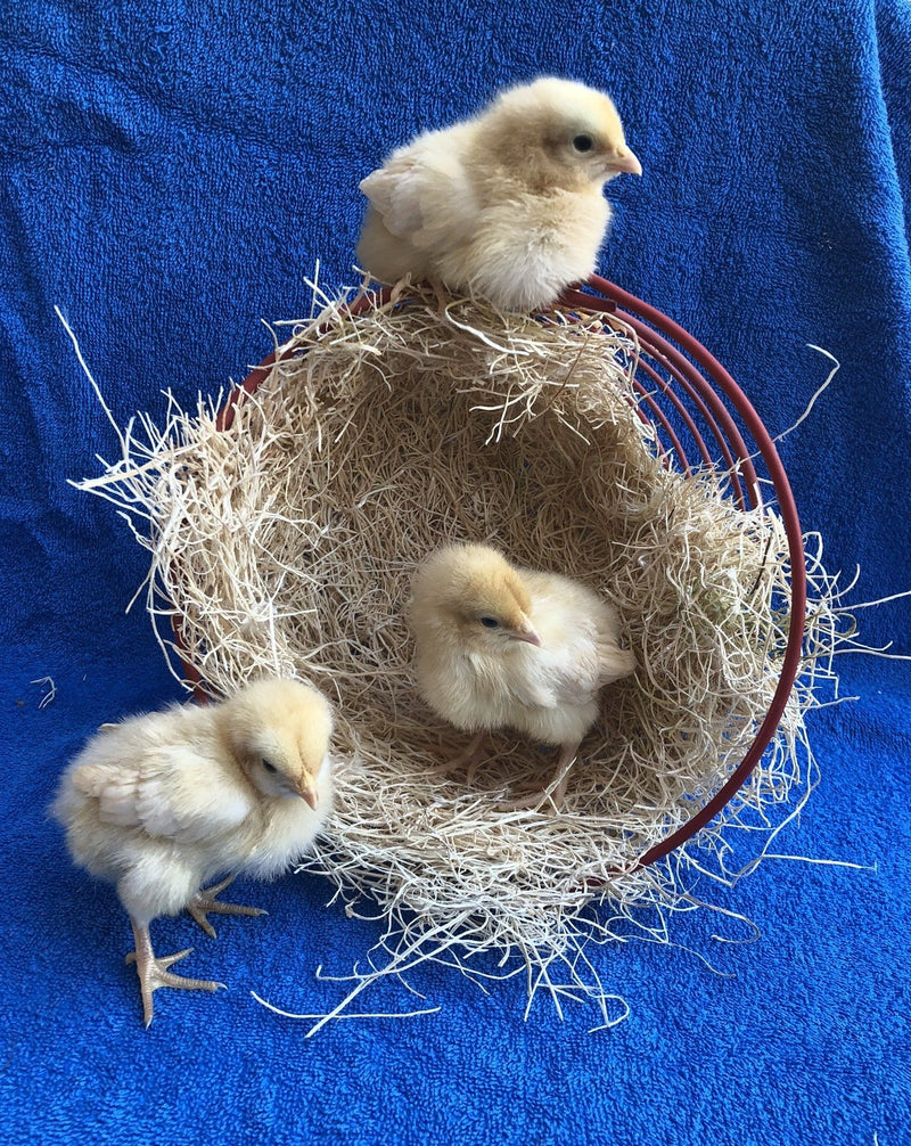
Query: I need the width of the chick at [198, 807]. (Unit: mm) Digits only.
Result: 56
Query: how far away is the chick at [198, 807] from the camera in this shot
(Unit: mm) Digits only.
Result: 255
